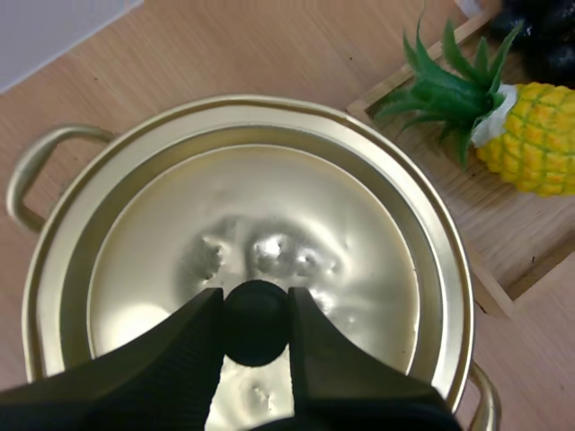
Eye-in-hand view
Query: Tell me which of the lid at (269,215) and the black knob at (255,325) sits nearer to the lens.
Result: The black knob.
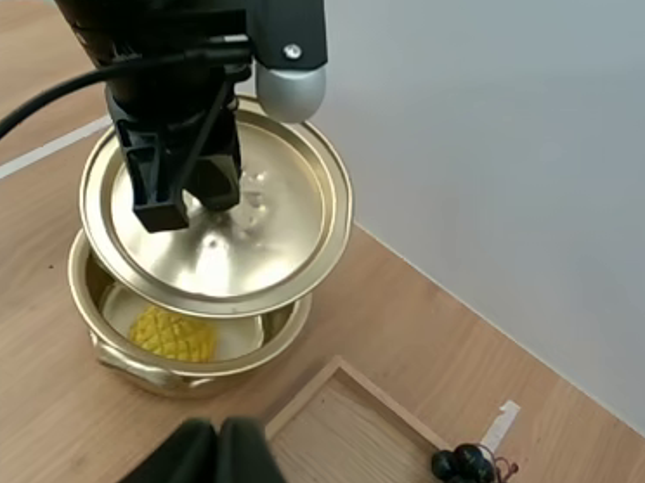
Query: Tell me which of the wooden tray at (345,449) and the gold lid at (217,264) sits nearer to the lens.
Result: The gold lid.
